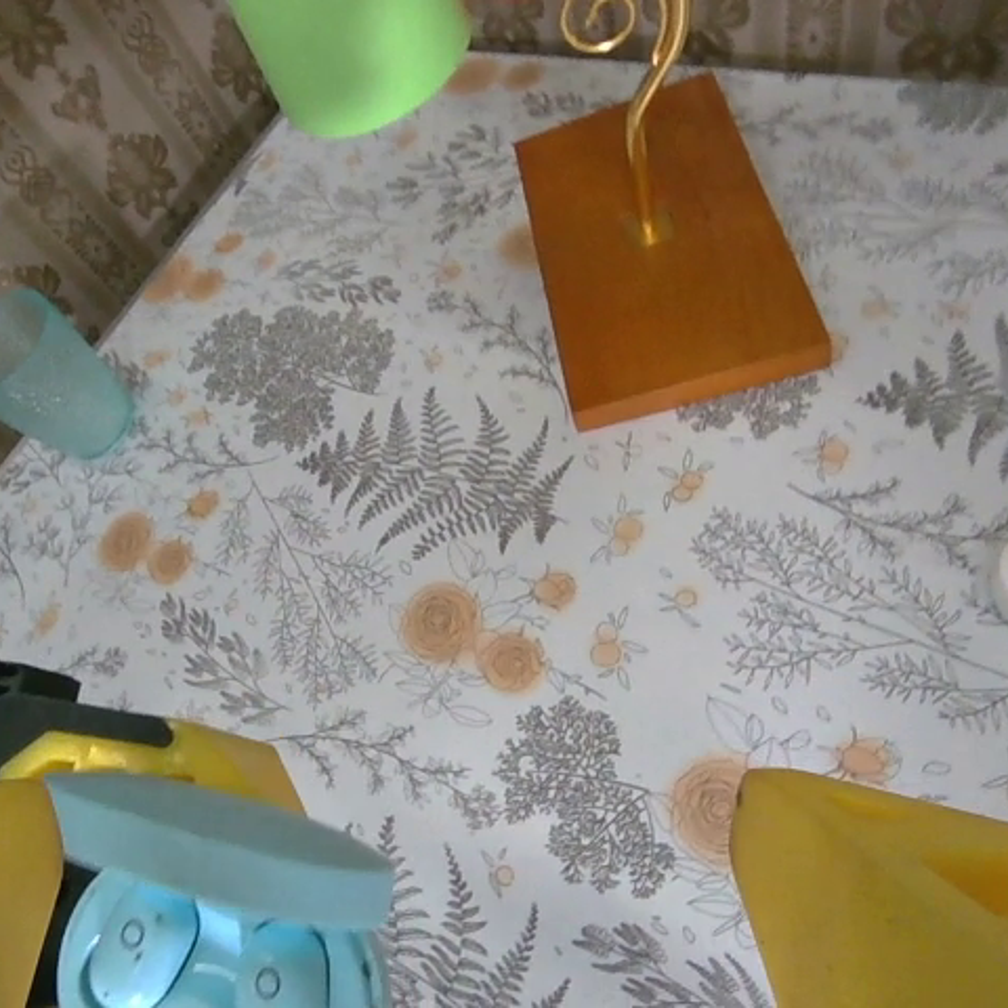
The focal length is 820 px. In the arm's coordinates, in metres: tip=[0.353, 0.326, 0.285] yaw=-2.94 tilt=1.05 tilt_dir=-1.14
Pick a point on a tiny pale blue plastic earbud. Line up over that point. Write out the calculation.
Tiny pale blue plastic earbud: at (284, 964)
Where the gripper would land: (662, 953)
Gap right in the image ≈ -0.035 m
Gap up in the image ≈ -0.012 m
Image right, in the arm's axes = (cos(yaw), sin(yaw)) = (cos(-2.94), sin(-2.94)) = (-0.980, -0.200)
Image up, in the arm's axes = (-sin(yaw), cos(yaw)) = (0.200, -0.980)
Move = gap right × image right + gap up × image up = -0.035 × (-0.980, -0.200) + (-0.012) × (0.200, -0.980) = (0.032, 0.019) m
Target = tip + move = (0.353, 0.326) + (0.032, 0.019) = (0.385, 0.345) m
Distance to move = √(0.032² + 0.019²) = 0.037 m
Lined up already (within 0.02 m)? 0.037 ≥ 0.02, so no
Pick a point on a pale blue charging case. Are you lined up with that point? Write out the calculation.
Pale blue charging case: at (227, 901)
Where the gripper would land: (662, 953)
Gap right in the image ≈ -0.028 m
Gap up in the image ≈ -0.007 m (measured parallel to the ground, though from here the point appears above the landing spot)
Image right, in the arm's axes = (cos(yaw), sin(yaw)) = (cos(-2.94), sin(-2.94)) = (-0.980, -0.200)
Image up, in the arm's axes = (-sin(yaw), cos(yaw)) = (0.200, -0.980)
Move = gap right × image right + gap up × image up = -0.028 × (-0.980, -0.200) + (-0.007) × (0.200, -0.980) = (0.026, 0.012) m
Target = tip + move = (0.353, 0.326) + (0.026, 0.012) = (0.379, 0.338) m
Distance to move = √(0.026² + 0.012²) = 0.029 m
Lined up (within 0.02 m)? 0.029 ≥ 0.02, so no
